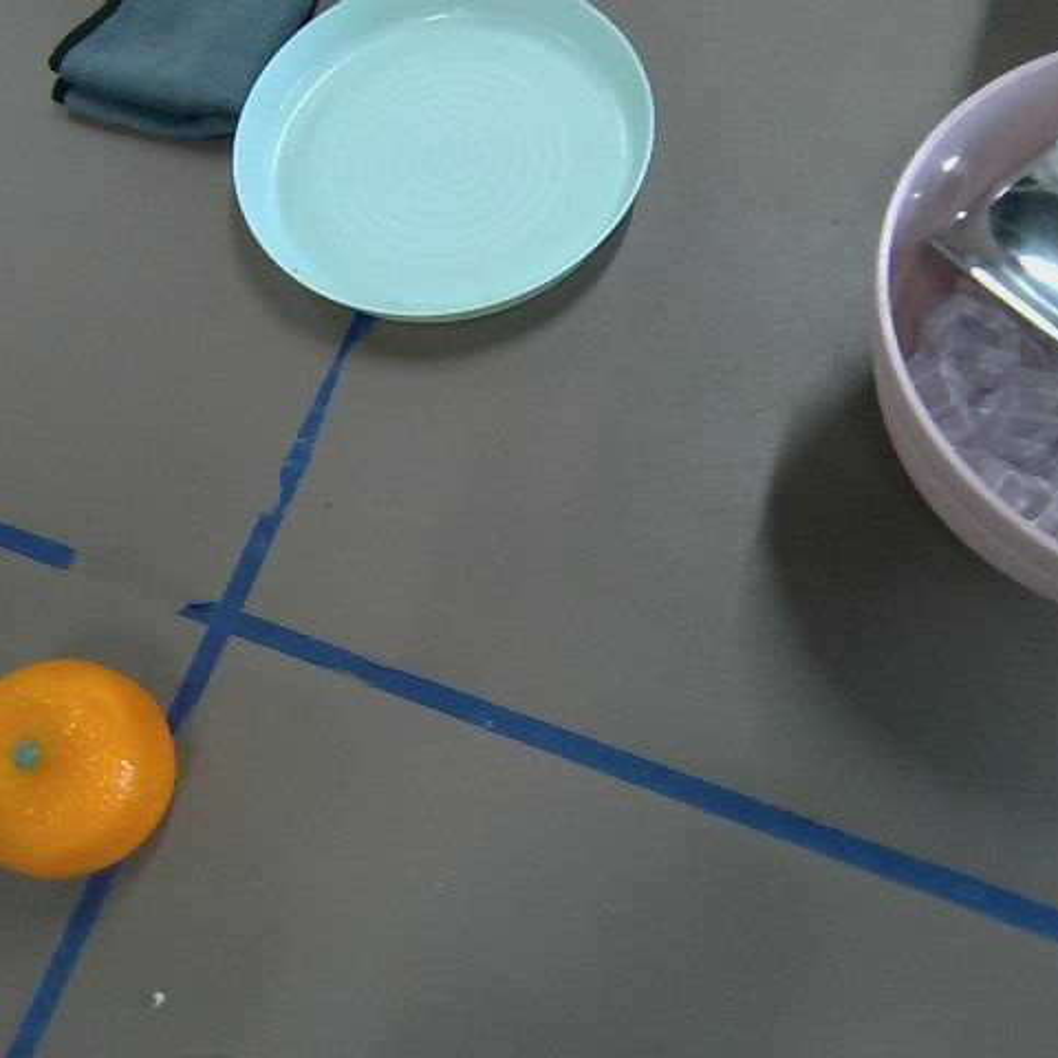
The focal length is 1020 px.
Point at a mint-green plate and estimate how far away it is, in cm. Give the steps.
Pixel: (439, 153)
Endpoints: (234, 160), (649, 160)
Size in pixels = 649 − 234 = 415 px
Real size ≈ 18.3 cm
Depth = focal length × real size ÷ size in pixels = 1020 × 18.3 ÷ 415 = 45.0 cm
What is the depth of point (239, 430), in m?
0.428
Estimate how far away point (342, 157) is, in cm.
46.5
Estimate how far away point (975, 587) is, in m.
0.366
